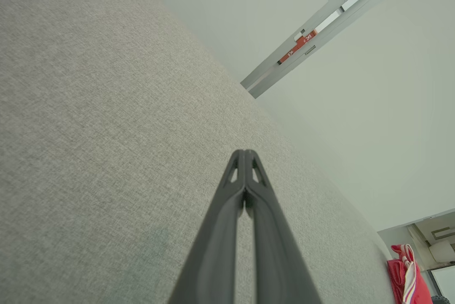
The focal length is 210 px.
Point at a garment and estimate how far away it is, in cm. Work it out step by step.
Pixel: (411, 291)
Edges: (391, 281), (419, 272)
Size in pixels = √((419 − 391)² + (281 − 272)²) = 29 px
Actual size ≈ 6.2 cm
Distance from the camera = focal length × actual size / size in pixels = 210 × 6.2 / 29 = 44.9 cm
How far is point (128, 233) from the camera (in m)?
0.14
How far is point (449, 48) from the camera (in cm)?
53.5
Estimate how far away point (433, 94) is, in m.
0.61
